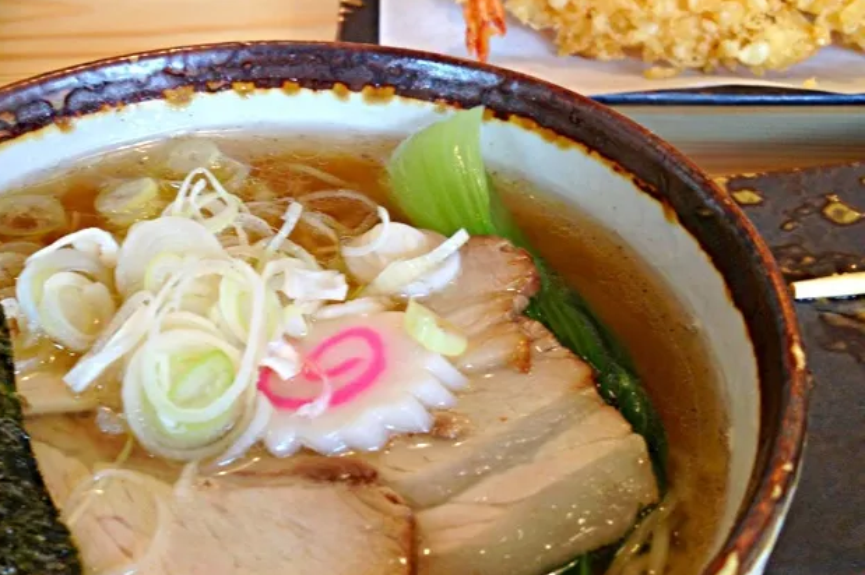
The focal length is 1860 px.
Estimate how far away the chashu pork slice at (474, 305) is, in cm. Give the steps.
Edge pixels: (481, 237), (481, 373)
Physical size ≈ 2.8 cm
Apparent size = 373 − 237 = 136 px
Distance = focal length × physical size ÷ apparent size = 1860 × 2.8 ÷ 136 = 38.3 cm
